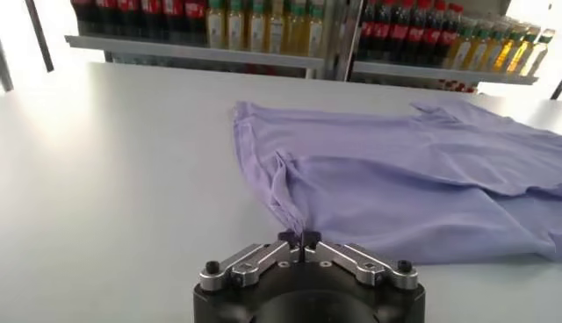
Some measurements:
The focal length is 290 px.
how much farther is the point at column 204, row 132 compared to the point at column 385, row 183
Close to 5.5 cm.
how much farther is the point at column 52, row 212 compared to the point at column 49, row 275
Close to 4.4 cm.
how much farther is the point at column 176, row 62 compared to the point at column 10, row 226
Close to 101.1 cm.
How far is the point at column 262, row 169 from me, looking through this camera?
30.7 cm, roughly.
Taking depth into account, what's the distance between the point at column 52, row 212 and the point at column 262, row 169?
Straight line: 18.8 cm.
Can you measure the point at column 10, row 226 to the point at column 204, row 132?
That's roughly 21.0 cm.
